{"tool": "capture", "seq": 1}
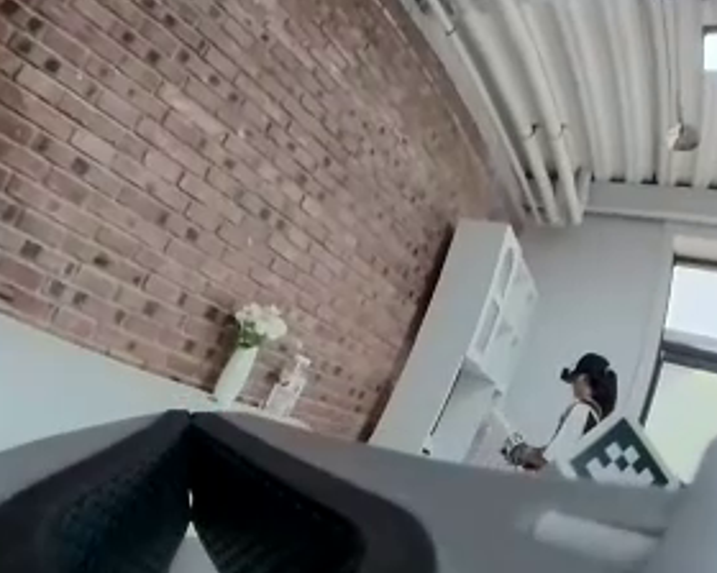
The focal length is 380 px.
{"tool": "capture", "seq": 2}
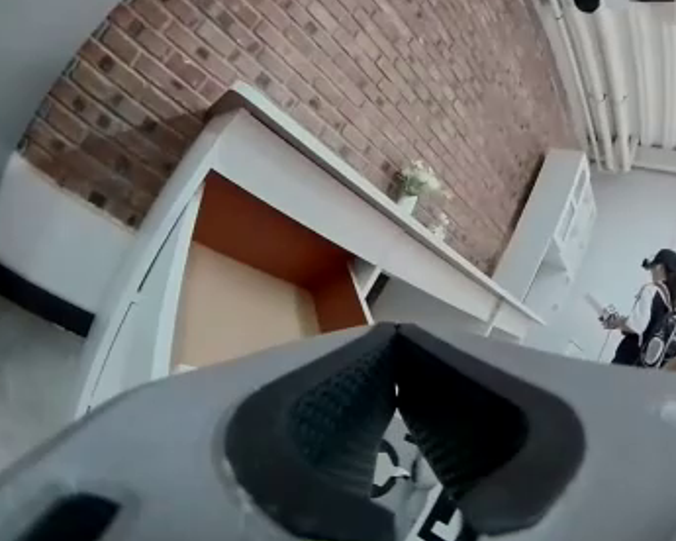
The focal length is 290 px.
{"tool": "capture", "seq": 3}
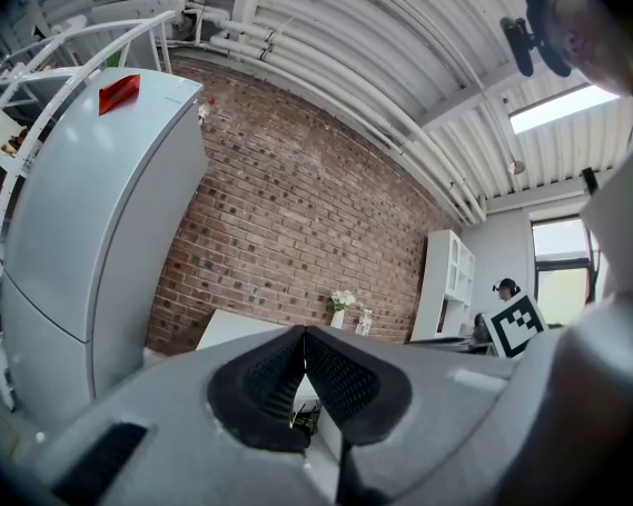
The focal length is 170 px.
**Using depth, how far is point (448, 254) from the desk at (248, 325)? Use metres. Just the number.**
1.841

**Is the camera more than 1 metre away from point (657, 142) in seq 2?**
yes

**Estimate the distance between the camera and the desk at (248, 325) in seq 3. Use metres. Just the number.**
0.814

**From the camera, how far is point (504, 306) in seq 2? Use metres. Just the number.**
0.820

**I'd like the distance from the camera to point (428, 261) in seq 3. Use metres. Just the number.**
1.642

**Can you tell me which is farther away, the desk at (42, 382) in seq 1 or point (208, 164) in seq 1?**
point (208, 164) in seq 1

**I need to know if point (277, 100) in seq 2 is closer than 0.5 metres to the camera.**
no

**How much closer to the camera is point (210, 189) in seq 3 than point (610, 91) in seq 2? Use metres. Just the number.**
0.510

